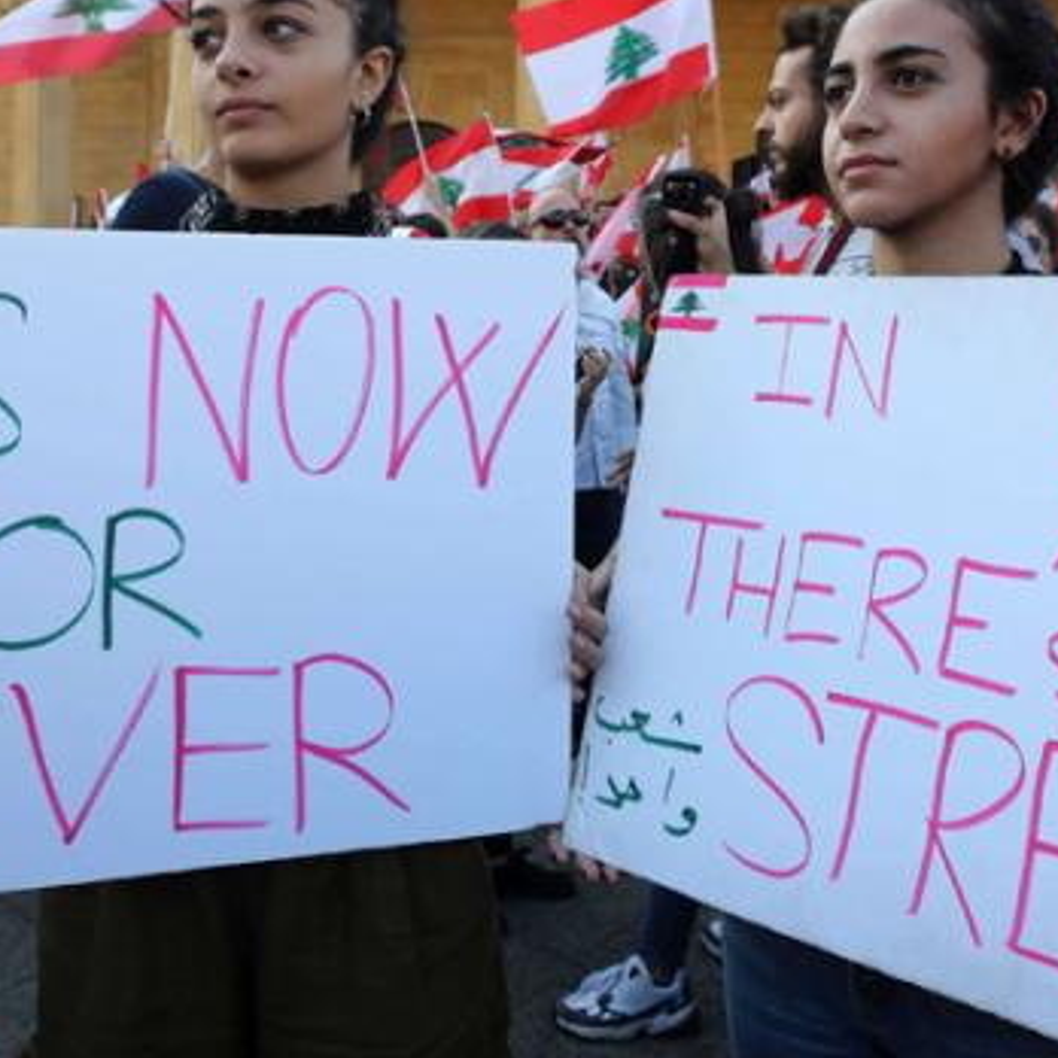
> Does the white sneaker at pixel x=627, y=1004 have a width larger than 30 cm?
no
